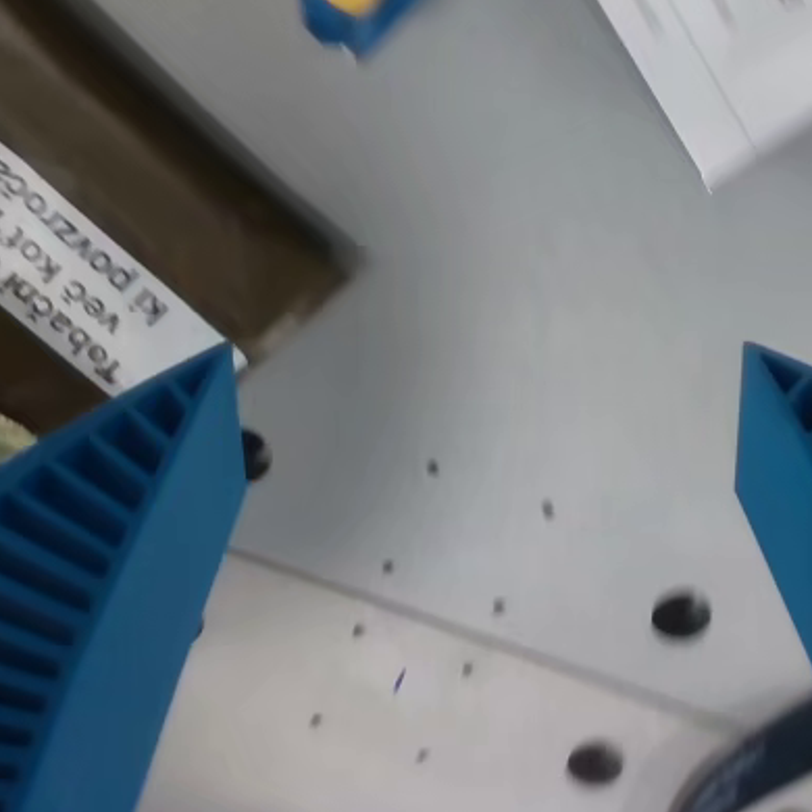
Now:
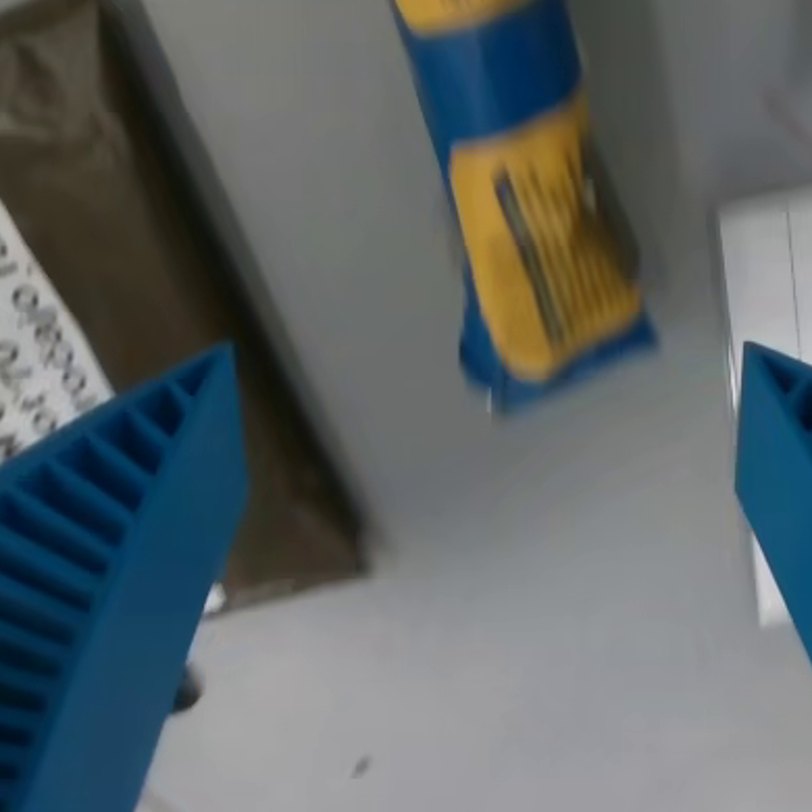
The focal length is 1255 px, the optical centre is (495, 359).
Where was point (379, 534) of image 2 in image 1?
[345, 241]
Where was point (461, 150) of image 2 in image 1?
out of view
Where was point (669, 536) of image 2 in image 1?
[589, 143]
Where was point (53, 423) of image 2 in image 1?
[38, 250]
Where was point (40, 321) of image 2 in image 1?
out of view
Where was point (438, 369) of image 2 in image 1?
[321, 71]
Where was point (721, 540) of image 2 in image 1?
[636, 127]
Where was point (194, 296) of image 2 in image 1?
[90, 85]
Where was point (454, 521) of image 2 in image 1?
[401, 207]
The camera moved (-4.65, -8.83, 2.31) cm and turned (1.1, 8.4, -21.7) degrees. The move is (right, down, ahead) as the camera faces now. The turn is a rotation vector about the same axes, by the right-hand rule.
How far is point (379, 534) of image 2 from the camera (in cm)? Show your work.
Same point in image 1: (345, 241)
Lens distortion: small
With the camera's turn undone = (345, 241) rotated by (-1.1, -8.4, 21.7) degrees = (210, 179)
Disparity in y = 179 − 534 = -355 px
Pixels from centre = 179 − 359 = -180 px
Depth = (focal length × move down − pixels from centre × move ahead) ÷ disparity = (1255 × (-8.83) − (-180) × 2.31) ÷ (-355) = (-11081.65 − (-415.8)) ÷ (-355) = -10665.85 ÷ (-355) = 30.0 cm
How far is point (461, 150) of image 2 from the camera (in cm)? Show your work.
Same point in image 1: out of view, so can't triangulate
Estimated depth ≈ 23.5 cm
